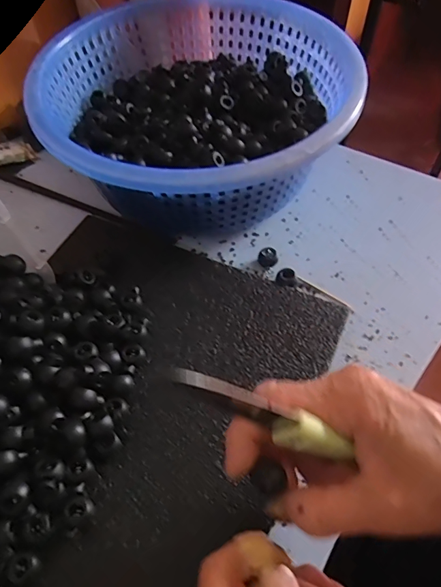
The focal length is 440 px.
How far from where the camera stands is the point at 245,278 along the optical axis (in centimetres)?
35.9

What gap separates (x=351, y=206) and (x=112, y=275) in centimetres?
23.4

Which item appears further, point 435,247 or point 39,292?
point 435,247

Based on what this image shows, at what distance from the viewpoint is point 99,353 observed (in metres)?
0.301

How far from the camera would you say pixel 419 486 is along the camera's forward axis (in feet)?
0.595

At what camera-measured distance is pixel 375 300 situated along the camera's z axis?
1.165 ft

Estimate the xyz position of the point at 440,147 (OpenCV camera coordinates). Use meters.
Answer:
(0.842, -0.558, 1.659)

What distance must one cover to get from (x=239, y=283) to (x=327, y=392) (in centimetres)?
16.8

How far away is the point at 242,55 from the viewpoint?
470 mm

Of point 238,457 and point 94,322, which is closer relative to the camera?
point 238,457

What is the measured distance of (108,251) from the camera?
0.366m

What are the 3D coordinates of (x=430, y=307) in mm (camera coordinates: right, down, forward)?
(169, 11, 350)

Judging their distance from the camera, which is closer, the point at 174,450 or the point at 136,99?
the point at 174,450

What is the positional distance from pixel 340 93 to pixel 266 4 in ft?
0.434

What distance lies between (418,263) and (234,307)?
0.170 m

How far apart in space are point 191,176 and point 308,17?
0.779ft

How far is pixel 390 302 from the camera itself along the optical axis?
0.353 metres

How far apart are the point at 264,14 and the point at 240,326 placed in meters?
0.321

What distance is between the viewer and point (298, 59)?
0.434 m

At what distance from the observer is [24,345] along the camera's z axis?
0.279 metres

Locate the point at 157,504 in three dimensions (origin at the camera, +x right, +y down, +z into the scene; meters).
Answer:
(-0.038, 0.126, 0.264)

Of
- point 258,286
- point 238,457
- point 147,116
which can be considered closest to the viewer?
point 238,457

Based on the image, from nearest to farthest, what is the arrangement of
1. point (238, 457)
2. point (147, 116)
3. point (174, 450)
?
point (238, 457) → point (174, 450) → point (147, 116)
